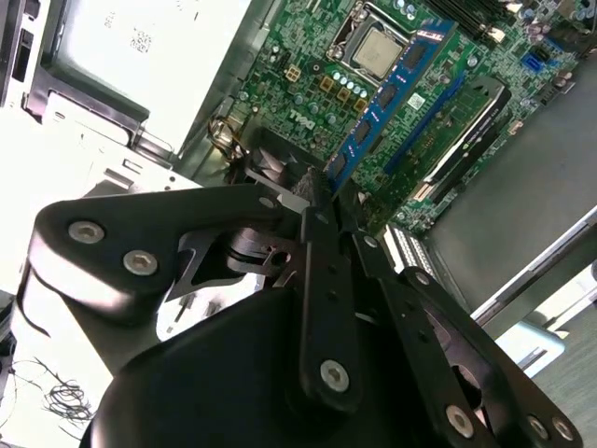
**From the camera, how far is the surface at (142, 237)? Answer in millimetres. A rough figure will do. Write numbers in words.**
eighty-one millimetres

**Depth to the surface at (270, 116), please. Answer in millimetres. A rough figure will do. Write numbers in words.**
three hundred forty-nine millimetres

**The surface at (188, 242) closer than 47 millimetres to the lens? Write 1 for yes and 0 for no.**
0

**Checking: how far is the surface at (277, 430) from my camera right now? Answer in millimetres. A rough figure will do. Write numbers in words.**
sixty millimetres

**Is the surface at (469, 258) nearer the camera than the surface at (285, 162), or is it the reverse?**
the surface at (285, 162)

